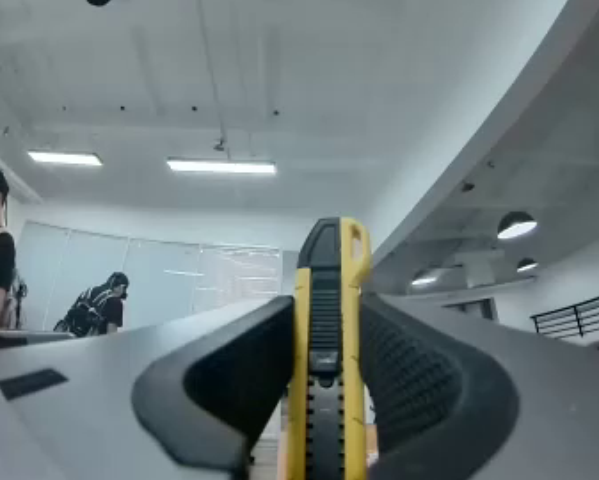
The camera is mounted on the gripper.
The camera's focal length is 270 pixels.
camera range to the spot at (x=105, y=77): 271.6 cm
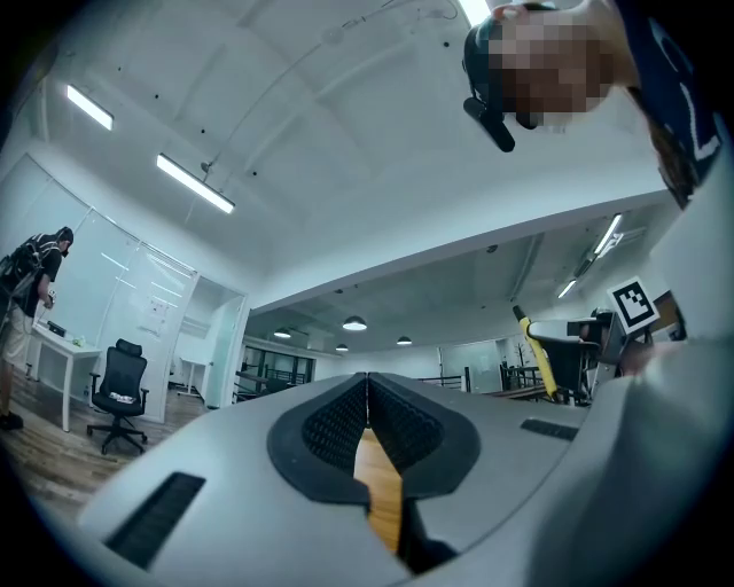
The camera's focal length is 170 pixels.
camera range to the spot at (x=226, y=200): 168.0 cm
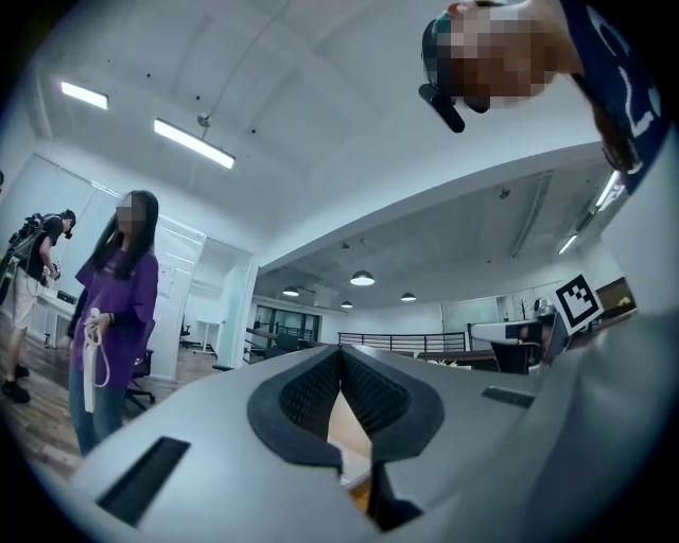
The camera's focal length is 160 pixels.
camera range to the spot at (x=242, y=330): 251.6 cm
